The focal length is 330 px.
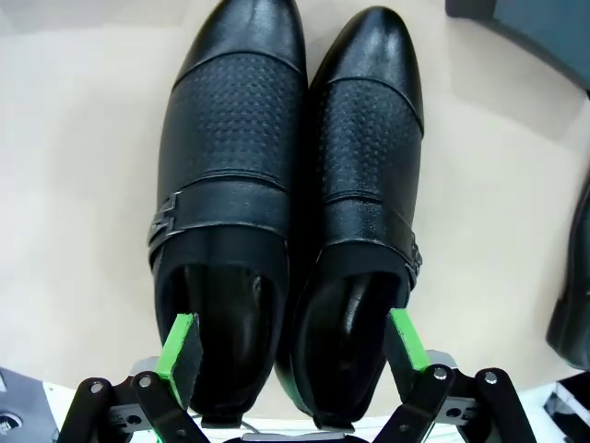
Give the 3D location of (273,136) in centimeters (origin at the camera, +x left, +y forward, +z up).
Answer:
(1.0, 16.3, 4.5)

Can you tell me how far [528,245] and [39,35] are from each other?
49.1cm

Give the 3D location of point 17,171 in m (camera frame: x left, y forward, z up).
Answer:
(0.223, 0.200, 0.044)

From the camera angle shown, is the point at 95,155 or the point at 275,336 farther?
the point at 95,155

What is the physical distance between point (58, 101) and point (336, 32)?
0.21 m

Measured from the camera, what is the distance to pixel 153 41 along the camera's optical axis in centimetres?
19.7

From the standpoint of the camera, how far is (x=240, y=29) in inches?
6.60

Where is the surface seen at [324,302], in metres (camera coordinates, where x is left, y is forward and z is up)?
(-0.015, 0.158, -0.036)

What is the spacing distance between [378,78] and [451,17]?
0.406ft

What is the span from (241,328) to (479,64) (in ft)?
0.91

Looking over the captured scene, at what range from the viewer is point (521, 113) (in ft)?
0.83

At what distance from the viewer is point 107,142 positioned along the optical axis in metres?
0.21

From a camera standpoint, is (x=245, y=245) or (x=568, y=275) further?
(x=568, y=275)

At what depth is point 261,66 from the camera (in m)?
0.17

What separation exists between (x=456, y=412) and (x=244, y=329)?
0.10 m

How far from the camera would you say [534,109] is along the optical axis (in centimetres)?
25.3

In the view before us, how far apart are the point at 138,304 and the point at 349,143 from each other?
19.9 cm

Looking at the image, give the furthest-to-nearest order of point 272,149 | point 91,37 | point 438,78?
point 438,78 → point 91,37 → point 272,149

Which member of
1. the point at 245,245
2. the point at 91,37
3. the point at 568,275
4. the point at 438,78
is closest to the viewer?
the point at 245,245

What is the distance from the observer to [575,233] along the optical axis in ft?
0.95

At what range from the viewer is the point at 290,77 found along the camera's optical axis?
6.89 inches

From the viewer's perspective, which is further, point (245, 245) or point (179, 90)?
point (179, 90)

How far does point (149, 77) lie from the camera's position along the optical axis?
20.4 centimetres
